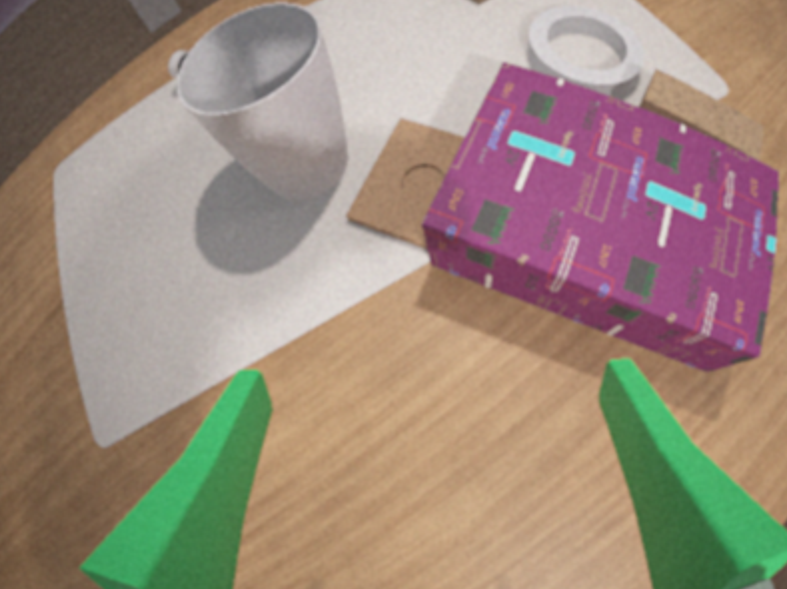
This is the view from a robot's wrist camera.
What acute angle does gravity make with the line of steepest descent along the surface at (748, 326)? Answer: Approximately 90°
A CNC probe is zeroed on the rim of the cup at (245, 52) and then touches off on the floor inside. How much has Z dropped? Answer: Approximately 12 cm
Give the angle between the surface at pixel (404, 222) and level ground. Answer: Approximately 1°
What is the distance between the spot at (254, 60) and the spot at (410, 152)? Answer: Approximately 14 cm
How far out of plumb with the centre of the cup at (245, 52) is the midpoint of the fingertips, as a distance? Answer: Approximately 23 cm
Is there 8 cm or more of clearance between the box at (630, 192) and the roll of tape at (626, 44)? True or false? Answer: False
